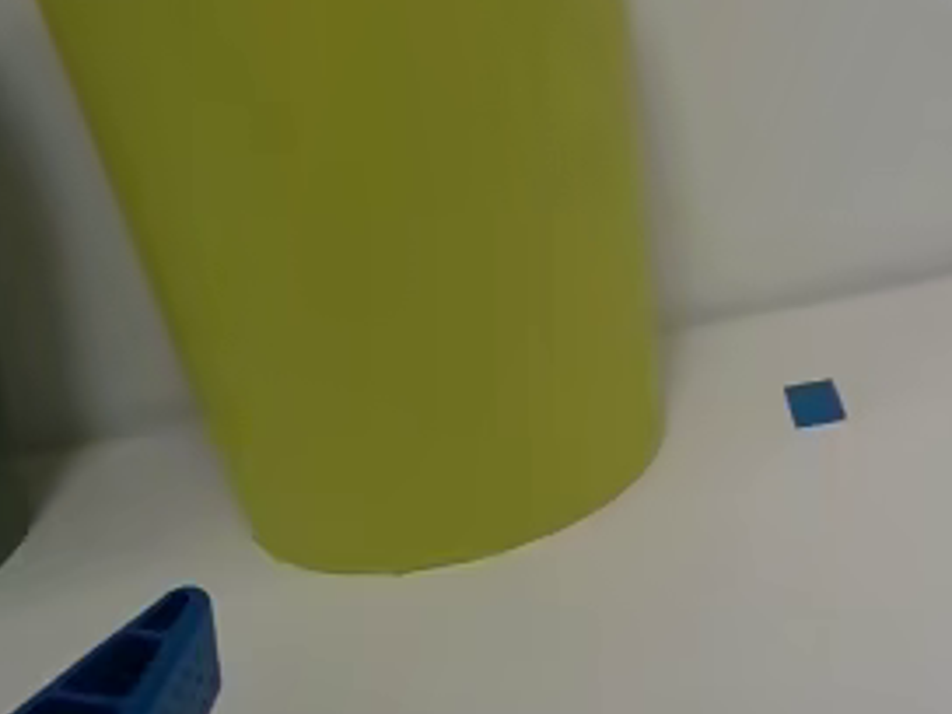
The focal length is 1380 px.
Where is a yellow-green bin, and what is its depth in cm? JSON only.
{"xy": [383, 180], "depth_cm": 40.7}
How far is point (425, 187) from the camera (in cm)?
41.1
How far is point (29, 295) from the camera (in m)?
0.599
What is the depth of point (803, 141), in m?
0.610
